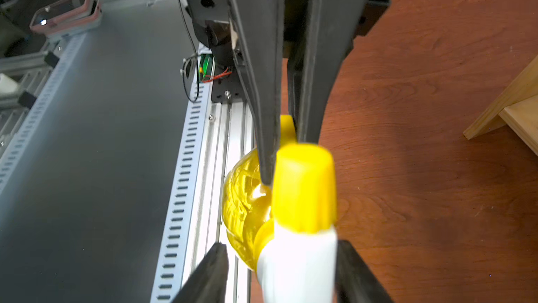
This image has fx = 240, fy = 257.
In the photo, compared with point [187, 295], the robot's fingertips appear higher.
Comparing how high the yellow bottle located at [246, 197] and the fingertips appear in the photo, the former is higher.
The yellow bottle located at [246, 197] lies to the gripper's left.
